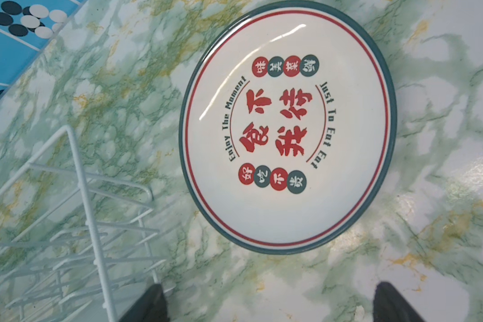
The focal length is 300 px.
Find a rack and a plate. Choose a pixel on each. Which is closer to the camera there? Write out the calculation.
Rack: pixel (77, 264), depth: about 37.3 cm
Plate: pixel (290, 107), depth: about 26.4 cm
Comparison: 26.4 < 37.3
Closer to the camera: plate
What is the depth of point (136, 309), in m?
0.078
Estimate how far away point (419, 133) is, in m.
0.222
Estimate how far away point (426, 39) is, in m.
0.230
